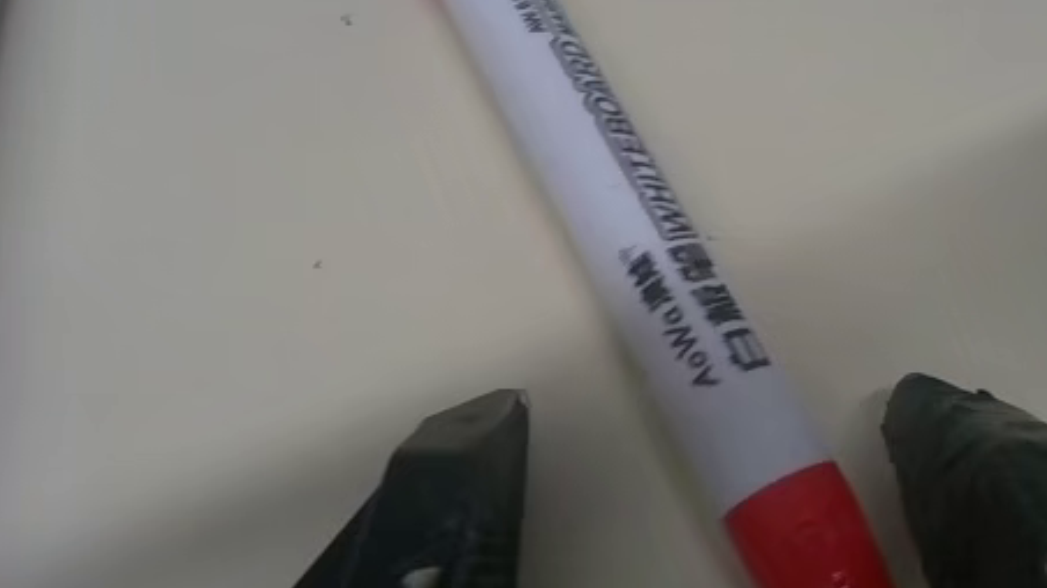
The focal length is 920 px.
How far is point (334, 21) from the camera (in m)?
0.141
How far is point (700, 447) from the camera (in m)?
0.098
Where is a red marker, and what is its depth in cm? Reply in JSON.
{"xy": [638, 241], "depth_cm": 10.6}
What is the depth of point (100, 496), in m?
0.102
